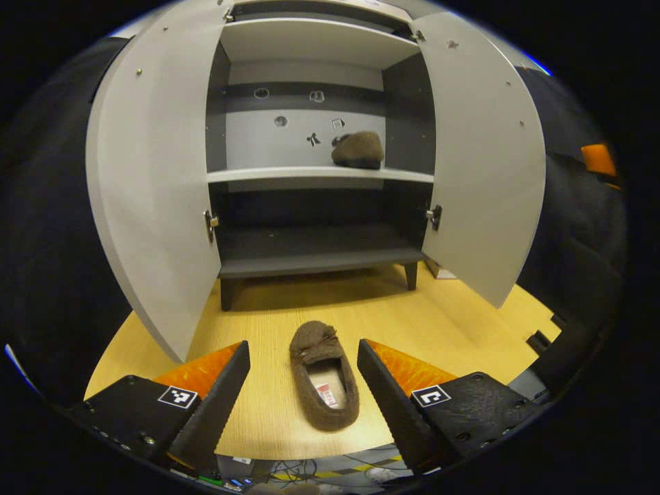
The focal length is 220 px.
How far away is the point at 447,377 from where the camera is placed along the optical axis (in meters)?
0.085

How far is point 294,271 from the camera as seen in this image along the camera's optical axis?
40.2 cm

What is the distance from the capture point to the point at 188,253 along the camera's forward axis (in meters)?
0.233

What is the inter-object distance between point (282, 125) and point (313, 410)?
0.723 metres

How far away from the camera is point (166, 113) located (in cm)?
13.9

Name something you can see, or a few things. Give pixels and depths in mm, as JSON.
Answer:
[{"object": "floor", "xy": [322, 375], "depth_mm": 280}]

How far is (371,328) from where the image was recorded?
407 mm

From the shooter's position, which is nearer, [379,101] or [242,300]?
[242,300]

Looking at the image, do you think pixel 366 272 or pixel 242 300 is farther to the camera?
pixel 366 272

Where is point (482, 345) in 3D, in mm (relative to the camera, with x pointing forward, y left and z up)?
(341, -336, -233)

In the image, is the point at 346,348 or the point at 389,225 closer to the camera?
the point at 346,348

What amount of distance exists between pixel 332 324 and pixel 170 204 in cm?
37.0

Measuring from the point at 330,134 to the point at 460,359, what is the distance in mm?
716

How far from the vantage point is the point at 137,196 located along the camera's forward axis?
123 millimetres

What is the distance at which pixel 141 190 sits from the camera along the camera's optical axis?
5.00 inches

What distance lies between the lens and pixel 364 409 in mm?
241

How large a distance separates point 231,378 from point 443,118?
54.7 centimetres

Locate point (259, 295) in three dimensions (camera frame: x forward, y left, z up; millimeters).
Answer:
(491, 166, -130)
